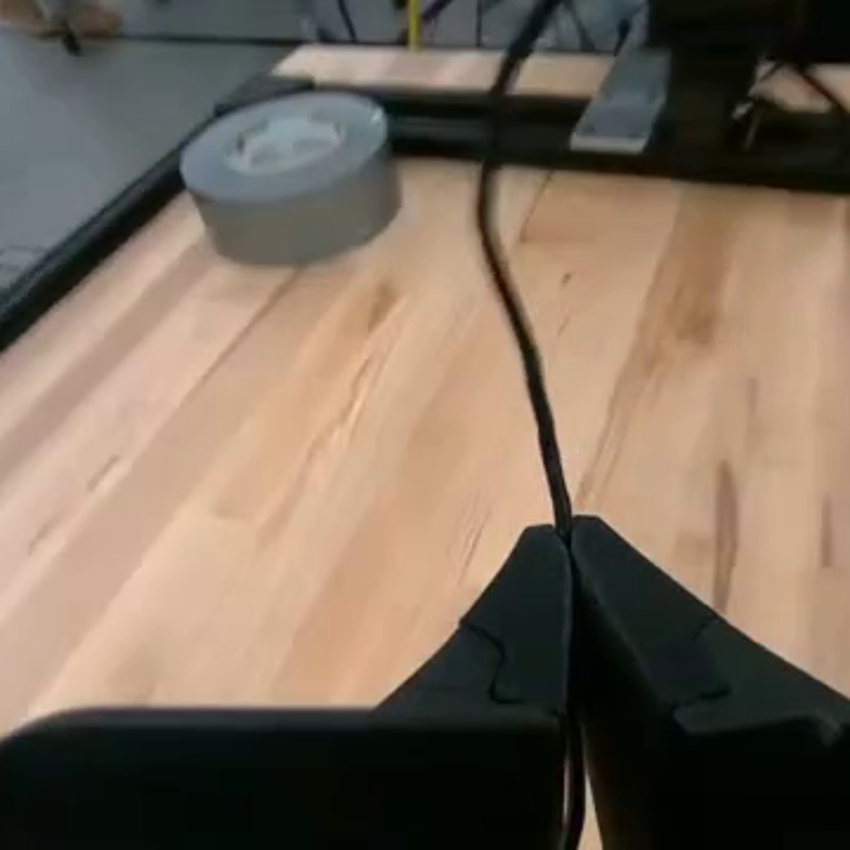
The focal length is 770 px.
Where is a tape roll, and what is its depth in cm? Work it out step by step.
Location: (289, 175)
Opposite edges: (196, 204), (389, 156)
Apparent size = √((389 − 196)² + (204 − 156)²) = 199 px
Actual size ≈ 12.2 cm
Depth = focal length × actual size / apparent size = 770 × 12.2 / 199 = 47.2 cm
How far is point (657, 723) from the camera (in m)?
0.062
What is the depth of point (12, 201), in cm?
212.6
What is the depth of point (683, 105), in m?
0.482
